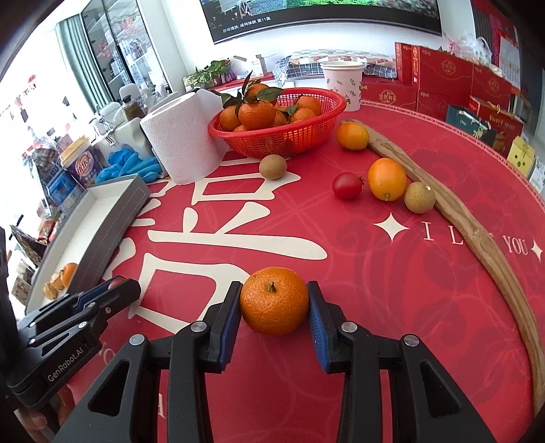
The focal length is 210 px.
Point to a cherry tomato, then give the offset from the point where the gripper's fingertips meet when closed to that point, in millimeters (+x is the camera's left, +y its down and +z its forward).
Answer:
(347, 185), offset (-57, -74, 27)

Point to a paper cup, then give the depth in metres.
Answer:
[342, 84], 0.251 metres

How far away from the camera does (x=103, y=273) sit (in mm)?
181

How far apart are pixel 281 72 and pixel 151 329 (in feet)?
5.122

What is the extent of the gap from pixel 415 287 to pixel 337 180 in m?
0.101

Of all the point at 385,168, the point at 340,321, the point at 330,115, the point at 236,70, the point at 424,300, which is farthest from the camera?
the point at 236,70

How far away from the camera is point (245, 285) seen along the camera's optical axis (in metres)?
0.104

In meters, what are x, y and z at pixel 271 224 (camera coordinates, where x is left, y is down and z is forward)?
(0.002, -0.007, 0.170)

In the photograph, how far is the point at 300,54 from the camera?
1104mm

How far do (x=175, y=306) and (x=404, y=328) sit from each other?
0.158 meters

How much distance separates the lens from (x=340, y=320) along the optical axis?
8.2 cm

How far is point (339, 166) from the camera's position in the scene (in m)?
0.199

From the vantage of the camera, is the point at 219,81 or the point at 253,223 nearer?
the point at 253,223

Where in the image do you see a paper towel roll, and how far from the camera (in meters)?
(184,135), 0.198 meters

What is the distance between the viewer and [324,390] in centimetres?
8.9

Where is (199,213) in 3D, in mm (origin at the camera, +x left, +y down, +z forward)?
(76, -20, 201)

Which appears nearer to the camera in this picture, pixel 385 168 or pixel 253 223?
pixel 385 168

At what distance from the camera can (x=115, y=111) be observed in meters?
0.241

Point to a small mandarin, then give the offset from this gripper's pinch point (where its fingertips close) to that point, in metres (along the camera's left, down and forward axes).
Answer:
[274, 300], offset (0.001, -0.006, -0.036)

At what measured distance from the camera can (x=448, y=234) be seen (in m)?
0.125

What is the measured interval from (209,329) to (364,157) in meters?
0.214

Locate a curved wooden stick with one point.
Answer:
(477,239)
